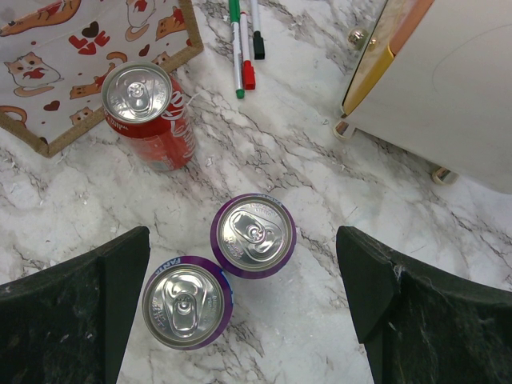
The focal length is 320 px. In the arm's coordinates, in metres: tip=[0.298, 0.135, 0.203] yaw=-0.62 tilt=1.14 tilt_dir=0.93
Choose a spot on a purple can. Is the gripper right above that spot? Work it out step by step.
Purple can: at (253, 234)
Spot straight below the gripper: (239, 246)
Gap right in the image ≈ 0.009 m
Gap up in the image ≈ 0.009 m
Image right, in the arm's axes = (cos(yaw), sin(yaw)) = (cos(-0.62), sin(-0.62)) = (0.814, -0.581)
Image up, in the arm's axes = (-sin(yaw), cos(yaw)) = (0.581, 0.814)
Move = gap right × image right + gap up × image up = 0.009 × (0.814, -0.581) + 0.009 × (0.581, 0.814) = (0.013, 0.002) m
Goal = tip + move = (0.298, 0.135) + (0.013, 0.002) = (0.311, 0.137) m
Distance to move = √(0.013² + 0.002²) = 0.013 m
Lined up (within 0.02 m)? 0.013 < 0.02, so yes
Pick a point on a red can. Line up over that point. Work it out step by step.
Red can: at (142, 99)
Spot straight below the gripper: (239, 246)
Gap right in the image ≈ -0.076 m
Gap up in the image ≈ 0.112 m
Image right, in the arm's axes = (cos(yaw), sin(yaw)) = (cos(-0.62), sin(-0.62)) = (0.814, -0.581)
Image up, in the arm's axes = (-sin(yaw), cos(yaw)) = (0.581, 0.814)
Move = gap right × image right + gap up × image up = -0.076 × (0.814, -0.581) + 0.112 × (0.581, 0.814) = (0.003, 0.135) m
Goal = tip + move = (0.298, 0.135) + (0.003, 0.135) = (0.301, 0.270) m
Distance to move = √(0.003² + 0.135²) = 0.135 m
Already lined up (within 0.02 m)? 0.135 ≥ 0.02, so no
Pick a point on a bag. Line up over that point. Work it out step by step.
Bag: at (61, 47)
Spot straight below the gripper: (239, 246)
Gap right in the image ≈ -0.144 m
Gap up in the image ≈ 0.157 m
Image right, in the arm's axes = (cos(yaw), sin(yaw)) = (cos(-0.62), sin(-0.62)) = (0.814, -0.581)
Image up, in the arm's axes = (-sin(yaw), cos(yaw)) = (0.581, 0.814)
Move = gap right × image right + gap up × image up = -0.144 × (0.814, -0.581) + 0.157 × (0.581, 0.814) = (-0.026, 0.211) m
Goal = tip + move = (0.298, 0.135) + (-0.026, 0.211) = (0.272, 0.346) m
Distance to move = √((-0.026)² + 0.211²) = 0.213 m
Already lined up (within 0.02 m)? 0.213 ≥ 0.02, so no
